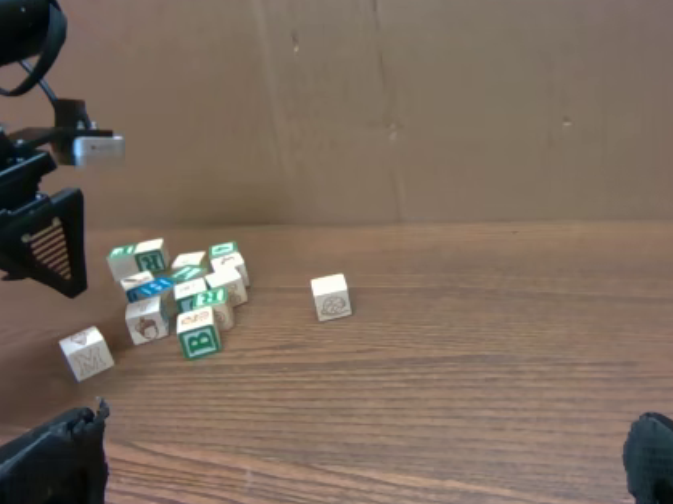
### what depth is point column 601, row 127 at
0.525 m.

### what depth is point column 148, row 132 at
0.726 m.

### what depth is point column 593, row 411 at
0.324 m.

### what depth is point column 138, row 395 at
0.423 m.

### what depth is point column 672, row 247 at
0.487 m.

### what depth is point column 146, row 203 at
0.787 m.

